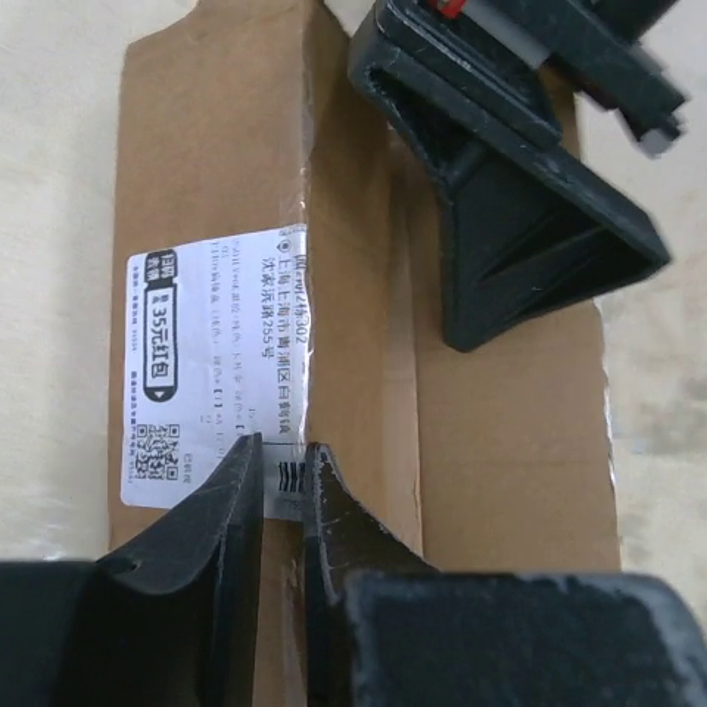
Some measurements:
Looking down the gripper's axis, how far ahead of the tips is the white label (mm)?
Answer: 28 millimeters
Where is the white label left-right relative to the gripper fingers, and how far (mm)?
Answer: 19 millimeters to the left
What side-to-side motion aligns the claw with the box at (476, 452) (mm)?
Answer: 64 millimeters to the right
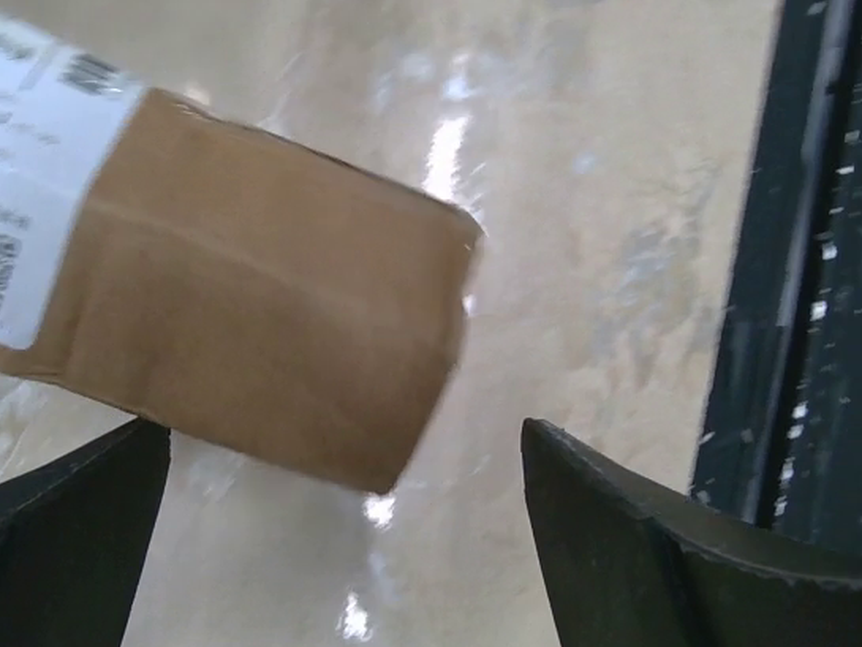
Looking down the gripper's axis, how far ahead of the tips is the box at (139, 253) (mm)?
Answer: 7 millimeters
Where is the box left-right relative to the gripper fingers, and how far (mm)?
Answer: 36 millimeters to the left
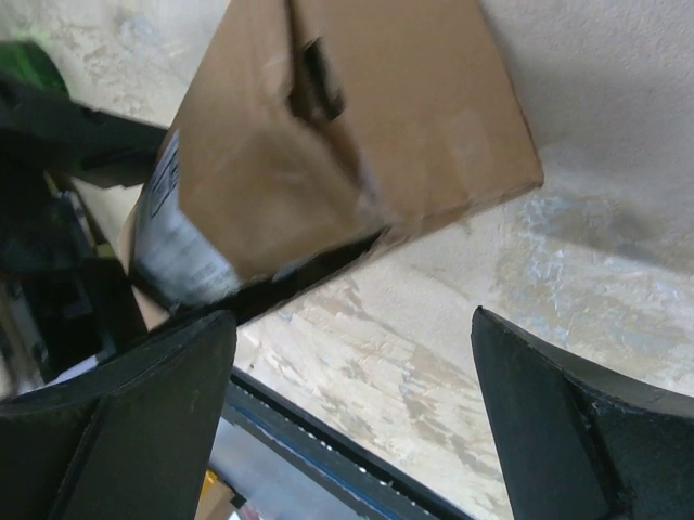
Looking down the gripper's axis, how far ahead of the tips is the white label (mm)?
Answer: 25 millimeters
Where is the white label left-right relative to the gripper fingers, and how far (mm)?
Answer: 67 millimeters to the left
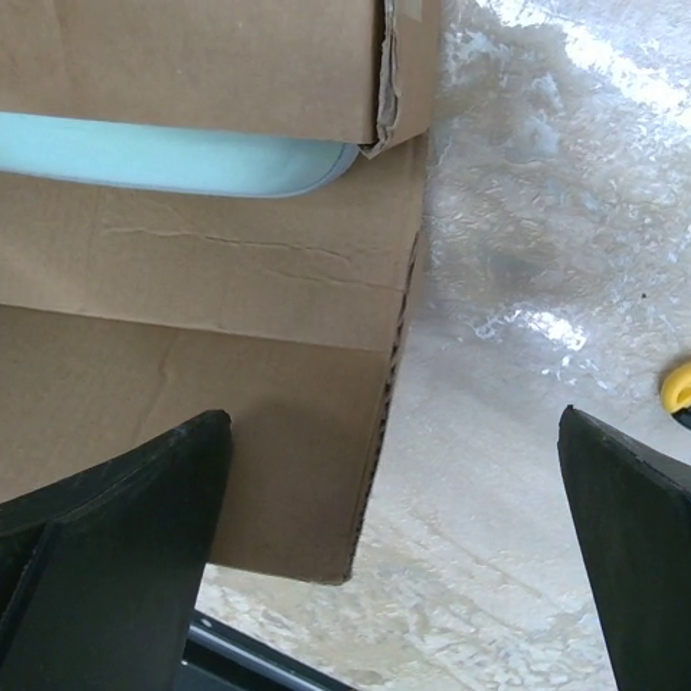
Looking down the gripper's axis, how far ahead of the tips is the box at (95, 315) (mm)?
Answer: 47 millimeters
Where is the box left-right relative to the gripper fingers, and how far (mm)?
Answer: 99 millimeters to the left
